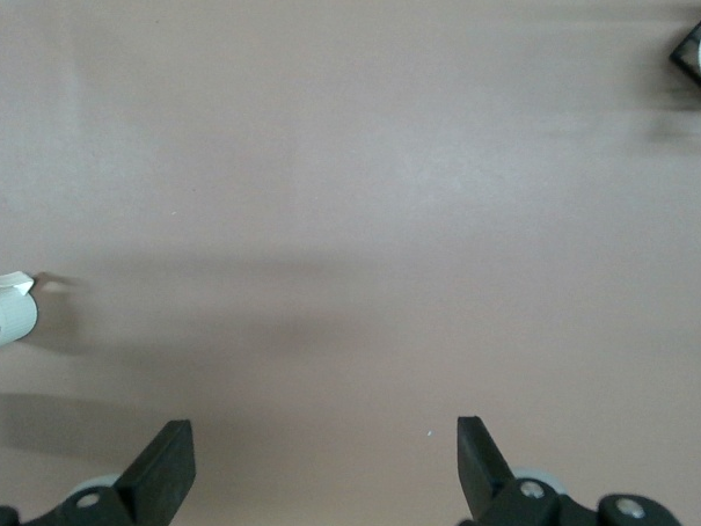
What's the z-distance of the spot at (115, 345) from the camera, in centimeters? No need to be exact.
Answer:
60
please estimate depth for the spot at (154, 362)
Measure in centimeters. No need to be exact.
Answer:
60
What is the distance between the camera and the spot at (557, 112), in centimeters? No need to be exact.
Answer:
53
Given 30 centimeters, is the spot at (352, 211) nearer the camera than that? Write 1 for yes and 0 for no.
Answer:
0
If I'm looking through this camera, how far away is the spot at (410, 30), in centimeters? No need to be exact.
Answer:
53
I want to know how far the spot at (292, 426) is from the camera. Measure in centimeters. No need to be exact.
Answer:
60
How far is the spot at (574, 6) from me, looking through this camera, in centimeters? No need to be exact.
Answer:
52
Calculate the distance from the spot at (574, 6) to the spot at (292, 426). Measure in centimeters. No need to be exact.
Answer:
63
